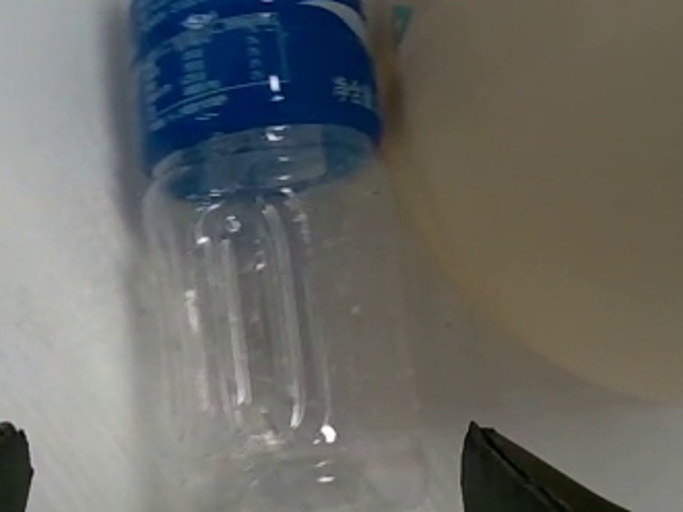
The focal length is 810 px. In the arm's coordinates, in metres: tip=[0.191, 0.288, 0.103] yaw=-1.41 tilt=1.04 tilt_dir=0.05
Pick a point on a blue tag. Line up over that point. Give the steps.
Blue tag: pixel (246, 9)
Where the gripper would land: (201, 455)
Gap right in the picture ≈ 0.003 m
Gap up in the picture ≈ 0.103 m
Picture right, in the arm's axes = (cos(yaw), sin(yaw)) = (cos(-1.41), sin(-1.41)) = (0.160, -0.987)
Picture up, in the arm's axes = (-sin(yaw), cos(yaw)) = (0.987, 0.160)
Move = gap right · picture right + gap up · picture up = 0.003 · (0.160, -0.987) + 0.103 · (0.987, 0.160) = (0.102, 0.014) m
New position = tip + move = (0.191, 0.288) + (0.102, 0.014) = (0.293, 0.302) m
Distance to move = √(0.102² + 0.014²) = 0.103 m
Already lined up (within 0.02 m)? 0.103 ≥ 0.02, so no
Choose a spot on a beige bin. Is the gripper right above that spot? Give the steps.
Beige bin: pixel (663, 153)
Where the gripper would land: (201, 455)
Gap right in the picture ≈ 0.067 m
Gap up in the picture ≈ 0.048 m
Picture right, in the arm's axes = (cos(yaw), sin(yaw)) = (cos(-1.41), sin(-1.41)) = (0.160, -0.987)
Picture up, in the arm's axes = (-sin(yaw), cos(yaw)) = (0.987, 0.160)
Move = gap right · picture right + gap up · picture up = 0.067 · (0.160, -0.987) + 0.048 · (0.987, 0.160) = (0.058, -0.058) m
New position = tip + move = (0.191, 0.288) + (0.058, -0.058) = (0.249, 0.230) m
Distance to move = √(0.058² + (-0.058)²) = 0.082 m
Lined up (within 0.02 m)? 0.082 ≥ 0.02, so no
